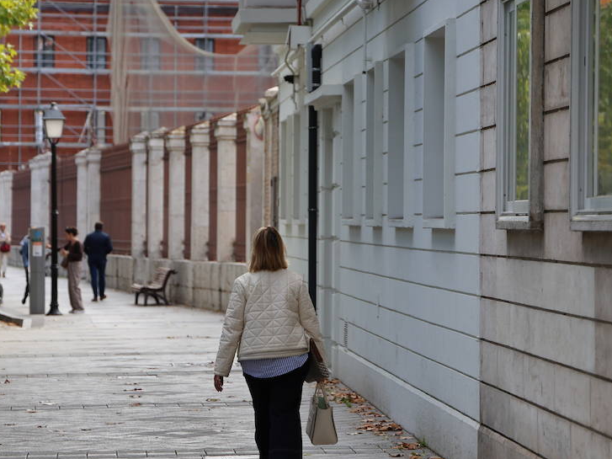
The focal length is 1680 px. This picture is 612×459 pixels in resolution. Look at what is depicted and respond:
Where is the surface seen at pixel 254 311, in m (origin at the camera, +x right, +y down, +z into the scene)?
(-0.32, 0.51, 10.61)

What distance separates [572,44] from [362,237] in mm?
8076

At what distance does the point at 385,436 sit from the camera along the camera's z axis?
13.4 metres

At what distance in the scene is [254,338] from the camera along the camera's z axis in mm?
10579

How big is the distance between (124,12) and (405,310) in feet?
137

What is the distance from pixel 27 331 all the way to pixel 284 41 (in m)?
7.50

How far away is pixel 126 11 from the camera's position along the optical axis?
5449 centimetres

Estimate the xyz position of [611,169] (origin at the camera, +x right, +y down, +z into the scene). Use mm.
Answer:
(1476, -289, 8143)

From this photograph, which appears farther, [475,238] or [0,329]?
[0,329]

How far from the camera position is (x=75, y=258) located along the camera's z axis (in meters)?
35.6

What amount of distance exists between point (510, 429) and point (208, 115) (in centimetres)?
4684

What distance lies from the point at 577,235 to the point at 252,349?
2703 mm

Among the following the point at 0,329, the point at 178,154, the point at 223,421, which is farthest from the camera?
the point at 178,154

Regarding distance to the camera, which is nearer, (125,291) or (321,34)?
(321,34)

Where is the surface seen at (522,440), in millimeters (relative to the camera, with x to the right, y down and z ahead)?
(1239, 1205, 9691)

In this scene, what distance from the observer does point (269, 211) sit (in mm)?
28776

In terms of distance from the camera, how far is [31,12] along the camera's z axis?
38.8 m

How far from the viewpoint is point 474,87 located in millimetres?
11293

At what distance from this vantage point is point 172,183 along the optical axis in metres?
36.6

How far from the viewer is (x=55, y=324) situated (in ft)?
95.7

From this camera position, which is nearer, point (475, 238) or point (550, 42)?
point (550, 42)

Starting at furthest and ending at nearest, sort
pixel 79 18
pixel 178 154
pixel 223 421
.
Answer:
pixel 79 18 > pixel 178 154 > pixel 223 421

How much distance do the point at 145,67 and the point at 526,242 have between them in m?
45.8
